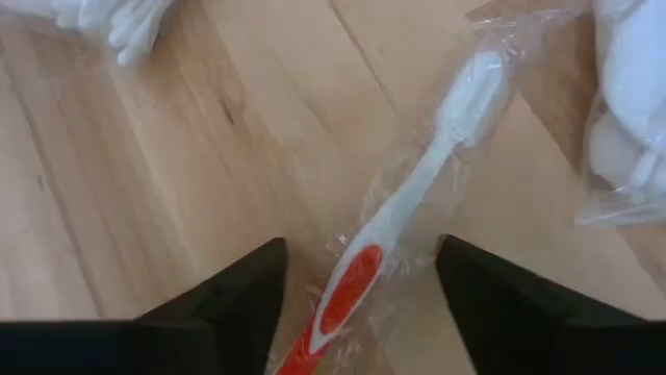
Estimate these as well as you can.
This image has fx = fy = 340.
how far r the fingers from the red-white toothbrush at (354, 275)
1.2cm
